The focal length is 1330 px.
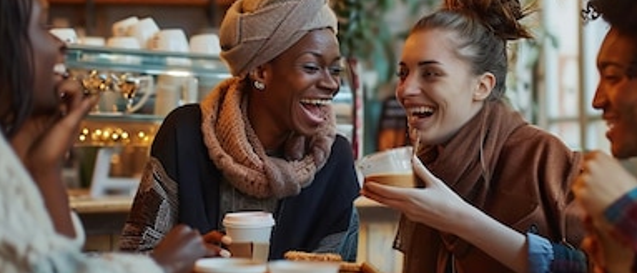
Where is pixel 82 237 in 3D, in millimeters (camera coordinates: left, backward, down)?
(362, -2037, 154)

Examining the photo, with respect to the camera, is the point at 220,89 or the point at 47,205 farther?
the point at 220,89

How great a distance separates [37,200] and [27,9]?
0.33 metres

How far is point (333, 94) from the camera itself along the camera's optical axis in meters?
3.43

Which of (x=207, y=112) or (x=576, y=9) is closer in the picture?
(x=207, y=112)

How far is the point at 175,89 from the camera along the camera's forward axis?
4.74 m

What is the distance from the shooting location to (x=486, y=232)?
8.94ft

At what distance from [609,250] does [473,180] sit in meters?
0.82

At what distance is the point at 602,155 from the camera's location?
2.18m

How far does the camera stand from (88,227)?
473 centimetres

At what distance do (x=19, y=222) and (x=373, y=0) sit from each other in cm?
641

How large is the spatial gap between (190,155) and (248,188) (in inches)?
6.8

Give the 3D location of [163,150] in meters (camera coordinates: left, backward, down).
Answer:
(0.39, -3.33, 0.04)

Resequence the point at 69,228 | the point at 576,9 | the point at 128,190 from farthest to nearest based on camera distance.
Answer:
the point at 576,9 → the point at 128,190 → the point at 69,228

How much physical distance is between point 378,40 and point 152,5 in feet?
5.55

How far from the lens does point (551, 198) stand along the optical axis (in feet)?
9.72

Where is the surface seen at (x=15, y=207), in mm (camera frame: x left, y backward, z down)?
(418, -1838, 98)

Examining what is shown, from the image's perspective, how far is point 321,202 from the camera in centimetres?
341

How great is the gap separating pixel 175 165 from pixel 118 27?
182cm

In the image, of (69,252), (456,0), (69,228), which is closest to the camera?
(69,252)

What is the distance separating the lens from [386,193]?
2700mm

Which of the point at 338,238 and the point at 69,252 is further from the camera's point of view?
the point at 338,238

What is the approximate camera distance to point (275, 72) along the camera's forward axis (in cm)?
338
